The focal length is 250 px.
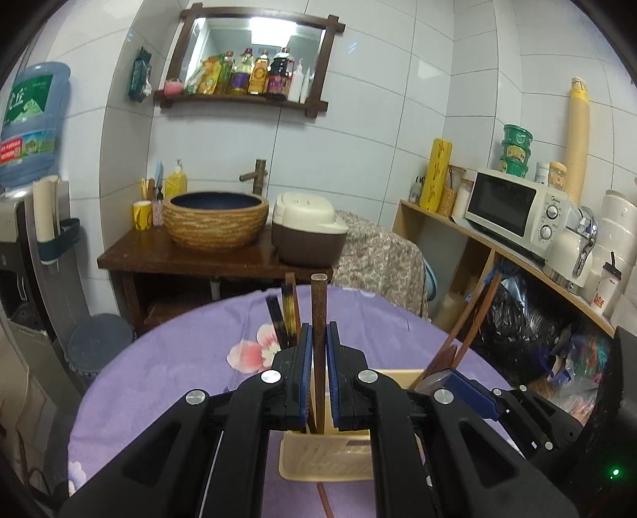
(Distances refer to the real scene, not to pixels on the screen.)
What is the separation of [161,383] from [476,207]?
3.761 ft

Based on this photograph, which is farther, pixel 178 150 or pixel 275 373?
pixel 178 150

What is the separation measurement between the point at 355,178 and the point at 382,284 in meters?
0.60

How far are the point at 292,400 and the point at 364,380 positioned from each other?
0.03 metres

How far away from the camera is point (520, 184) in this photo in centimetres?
62.8

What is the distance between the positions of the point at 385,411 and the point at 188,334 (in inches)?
16.43

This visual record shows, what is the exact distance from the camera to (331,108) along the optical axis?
0.95 metres

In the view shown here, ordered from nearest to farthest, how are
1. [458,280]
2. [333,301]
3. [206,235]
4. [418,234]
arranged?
[333,301] < [206,235] < [458,280] < [418,234]

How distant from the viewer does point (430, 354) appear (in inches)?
17.61

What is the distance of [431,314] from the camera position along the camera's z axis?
1.18m

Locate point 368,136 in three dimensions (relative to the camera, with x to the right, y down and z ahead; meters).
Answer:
(0.240, -0.632, 1.045)

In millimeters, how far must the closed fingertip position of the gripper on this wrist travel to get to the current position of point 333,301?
423

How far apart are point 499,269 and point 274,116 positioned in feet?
3.58

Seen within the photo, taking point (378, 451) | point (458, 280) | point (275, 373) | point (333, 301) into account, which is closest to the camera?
point (378, 451)

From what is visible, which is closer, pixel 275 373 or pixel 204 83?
pixel 275 373

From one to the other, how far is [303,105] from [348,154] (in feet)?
1.07

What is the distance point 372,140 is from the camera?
1.06 meters

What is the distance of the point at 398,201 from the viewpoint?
4.073 ft

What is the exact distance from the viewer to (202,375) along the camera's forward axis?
31.7 cm

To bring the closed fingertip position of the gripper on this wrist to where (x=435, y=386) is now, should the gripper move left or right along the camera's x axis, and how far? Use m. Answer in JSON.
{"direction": "right", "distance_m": 0.089}

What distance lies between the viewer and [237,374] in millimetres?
338

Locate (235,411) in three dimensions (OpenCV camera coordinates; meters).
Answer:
(-0.025, 0.043, 0.061)

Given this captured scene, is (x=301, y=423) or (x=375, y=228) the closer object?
(x=301, y=423)

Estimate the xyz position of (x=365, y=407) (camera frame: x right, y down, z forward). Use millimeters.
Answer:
(15, 45, 68)

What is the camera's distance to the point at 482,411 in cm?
11.8

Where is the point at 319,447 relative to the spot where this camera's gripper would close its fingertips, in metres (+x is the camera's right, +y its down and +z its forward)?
(0.001, 0.103, 0.019)

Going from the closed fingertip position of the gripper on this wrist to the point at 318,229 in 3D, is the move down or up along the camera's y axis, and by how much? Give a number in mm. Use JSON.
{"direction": "up", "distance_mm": 139}
